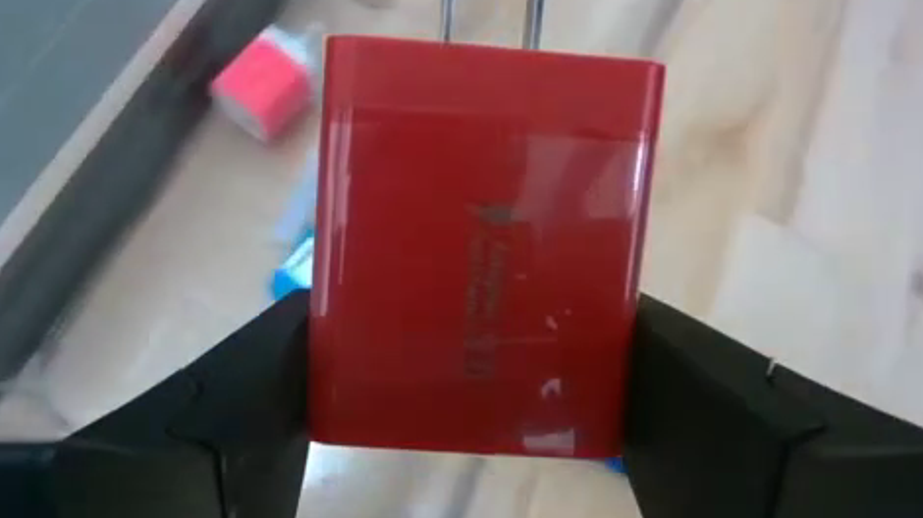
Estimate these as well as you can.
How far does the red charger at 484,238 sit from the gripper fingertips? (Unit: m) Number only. 0.030
